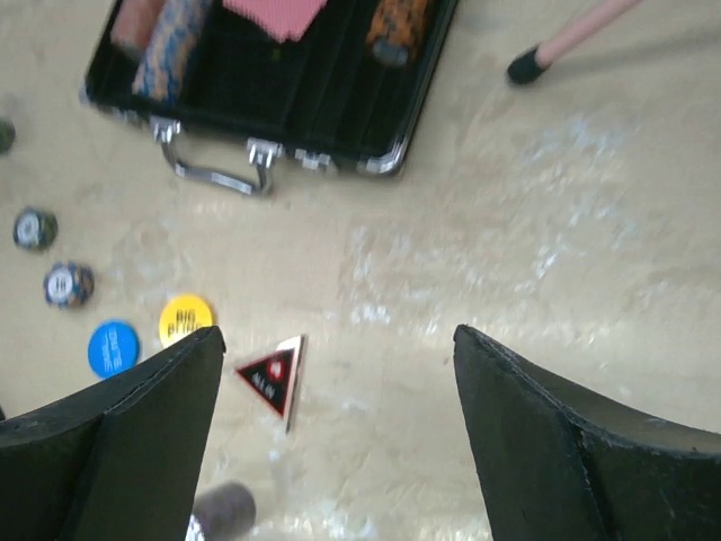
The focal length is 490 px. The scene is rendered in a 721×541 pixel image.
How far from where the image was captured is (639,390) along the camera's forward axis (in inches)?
11.96

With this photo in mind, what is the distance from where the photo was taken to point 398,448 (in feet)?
1.096

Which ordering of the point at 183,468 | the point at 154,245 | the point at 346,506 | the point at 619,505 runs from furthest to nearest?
the point at 154,245, the point at 346,506, the point at 183,468, the point at 619,505

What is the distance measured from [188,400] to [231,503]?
25.8 centimetres

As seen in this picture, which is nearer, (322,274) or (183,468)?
(183,468)

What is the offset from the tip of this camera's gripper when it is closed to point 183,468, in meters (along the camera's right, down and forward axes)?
(-0.032, 0.017, -0.038)

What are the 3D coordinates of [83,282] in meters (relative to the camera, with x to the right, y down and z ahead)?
(-0.240, 0.010, 0.411)

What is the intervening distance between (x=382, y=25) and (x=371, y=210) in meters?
0.128

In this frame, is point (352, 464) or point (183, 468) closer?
point (183, 468)

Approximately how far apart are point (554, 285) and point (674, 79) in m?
0.157

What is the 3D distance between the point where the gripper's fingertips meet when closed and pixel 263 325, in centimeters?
23.8

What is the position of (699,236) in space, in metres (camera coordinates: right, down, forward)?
(0.209, -0.021, 0.310)

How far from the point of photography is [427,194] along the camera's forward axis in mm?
359

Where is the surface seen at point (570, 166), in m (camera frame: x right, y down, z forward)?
(0.141, -0.070, 0.337)

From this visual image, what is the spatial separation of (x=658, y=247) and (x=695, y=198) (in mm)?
38

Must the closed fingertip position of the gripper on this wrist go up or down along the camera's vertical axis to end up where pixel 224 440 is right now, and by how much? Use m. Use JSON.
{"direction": "down", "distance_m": 0.102}

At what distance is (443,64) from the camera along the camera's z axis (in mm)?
373

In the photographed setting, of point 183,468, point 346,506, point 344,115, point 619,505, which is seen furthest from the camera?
point 344,115

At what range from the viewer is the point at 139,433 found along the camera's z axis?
0.277ft

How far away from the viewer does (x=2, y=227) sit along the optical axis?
0.466 m

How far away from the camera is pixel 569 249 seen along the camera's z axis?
0.328 meters

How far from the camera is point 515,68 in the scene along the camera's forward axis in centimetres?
33.7

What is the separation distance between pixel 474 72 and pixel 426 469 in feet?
0.933

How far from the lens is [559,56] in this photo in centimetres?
31.9

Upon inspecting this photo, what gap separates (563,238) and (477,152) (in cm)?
8.5

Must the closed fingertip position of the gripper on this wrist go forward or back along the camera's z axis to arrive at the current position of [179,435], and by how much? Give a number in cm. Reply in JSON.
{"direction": "back", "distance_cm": 4.1}
